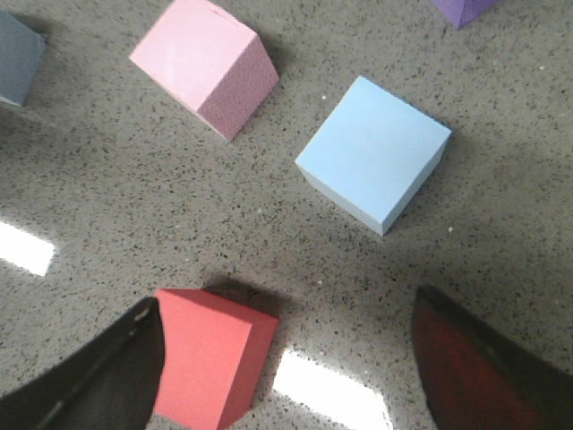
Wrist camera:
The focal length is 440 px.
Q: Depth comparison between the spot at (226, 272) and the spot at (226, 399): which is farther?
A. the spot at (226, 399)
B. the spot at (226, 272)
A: B
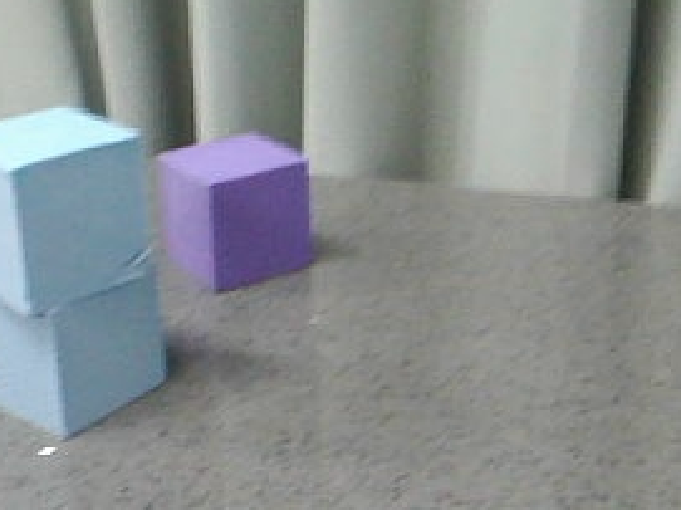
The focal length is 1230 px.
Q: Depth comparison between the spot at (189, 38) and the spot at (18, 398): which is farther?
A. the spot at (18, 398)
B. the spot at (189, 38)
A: B
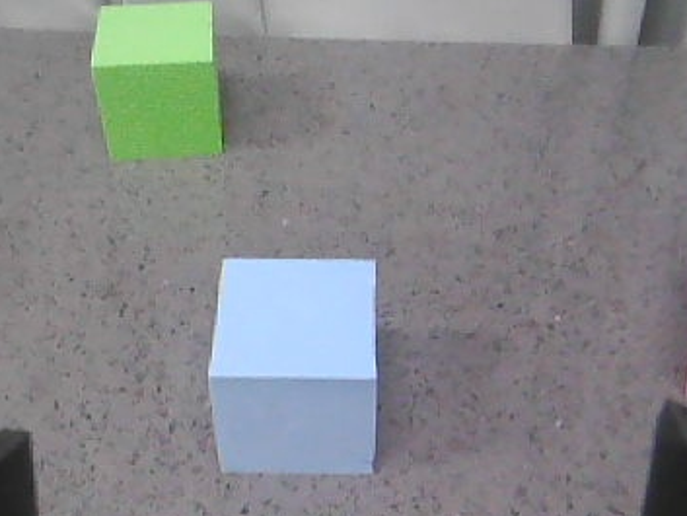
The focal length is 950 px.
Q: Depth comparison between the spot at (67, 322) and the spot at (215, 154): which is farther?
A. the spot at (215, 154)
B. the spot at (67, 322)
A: A
